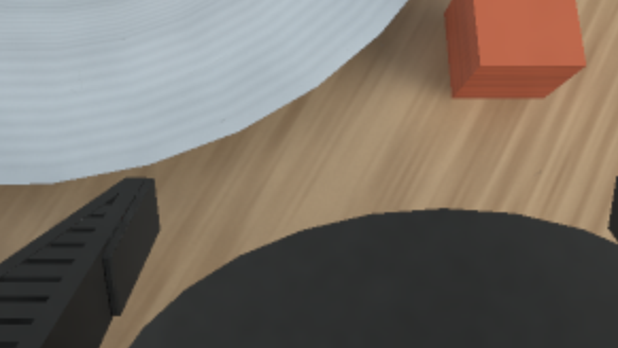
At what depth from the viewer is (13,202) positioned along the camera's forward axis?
0.545 ft

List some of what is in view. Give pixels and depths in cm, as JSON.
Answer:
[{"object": "plate", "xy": [75, 1], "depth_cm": 17.2}, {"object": "cube", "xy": [512, 35], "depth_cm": 15.3}]

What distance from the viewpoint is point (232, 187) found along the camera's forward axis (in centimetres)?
16.9

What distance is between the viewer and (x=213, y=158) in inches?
6.72

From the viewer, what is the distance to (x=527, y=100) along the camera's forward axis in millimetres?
178

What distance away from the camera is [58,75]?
6.36 inches

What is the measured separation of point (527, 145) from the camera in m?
0.176
